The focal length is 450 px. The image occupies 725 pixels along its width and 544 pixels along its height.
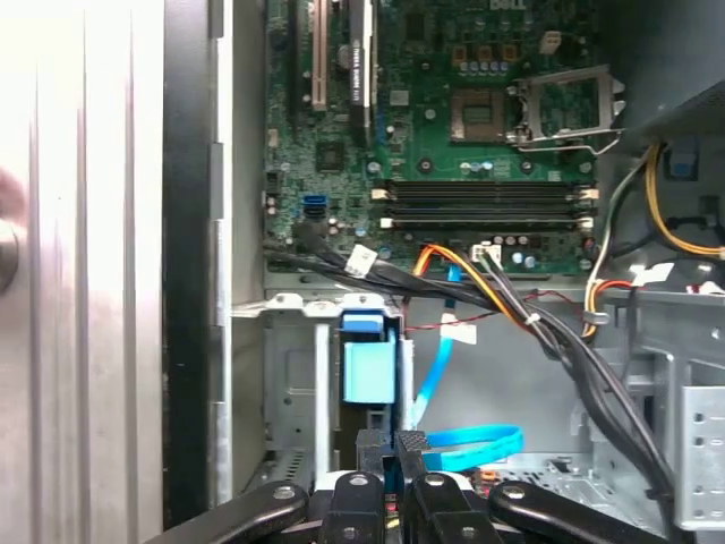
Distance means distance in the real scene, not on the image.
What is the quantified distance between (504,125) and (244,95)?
187 mm

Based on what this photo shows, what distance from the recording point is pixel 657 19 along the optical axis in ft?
0.879

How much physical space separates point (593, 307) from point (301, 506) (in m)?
0.272

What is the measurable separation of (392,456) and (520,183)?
0.245 metres

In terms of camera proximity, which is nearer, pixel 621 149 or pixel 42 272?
pixel 621 149

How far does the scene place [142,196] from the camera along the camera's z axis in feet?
1.187

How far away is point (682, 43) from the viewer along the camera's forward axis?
0.247m

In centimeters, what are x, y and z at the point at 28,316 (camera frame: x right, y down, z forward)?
(-27.1, 3.2, 36.4)

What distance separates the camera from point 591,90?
314 mm

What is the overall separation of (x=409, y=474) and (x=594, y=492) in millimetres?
248

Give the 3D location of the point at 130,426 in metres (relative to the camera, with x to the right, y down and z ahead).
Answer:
(-0.186, 0.121, 0.361)

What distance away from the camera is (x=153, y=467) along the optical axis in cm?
36.1

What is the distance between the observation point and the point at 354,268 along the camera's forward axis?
27.0cm

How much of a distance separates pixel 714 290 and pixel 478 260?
0.141 m

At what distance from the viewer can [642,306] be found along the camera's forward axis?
0.881 ft

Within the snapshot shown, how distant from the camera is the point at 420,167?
0.334 meters

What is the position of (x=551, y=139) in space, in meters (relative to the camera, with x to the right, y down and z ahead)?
(0.139, -0.100, 0.324)

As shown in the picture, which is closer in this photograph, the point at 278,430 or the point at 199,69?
the point at 199,69

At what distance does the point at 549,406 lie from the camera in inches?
13.74

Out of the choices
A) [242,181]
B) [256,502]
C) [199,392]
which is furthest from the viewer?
[242,181]

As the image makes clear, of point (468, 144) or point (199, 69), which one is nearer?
point (199, 69)

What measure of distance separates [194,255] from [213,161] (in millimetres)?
40

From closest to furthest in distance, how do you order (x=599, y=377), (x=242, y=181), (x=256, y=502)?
(x=256, y=502) < (x=599, y=377) < (x=242, y=181)
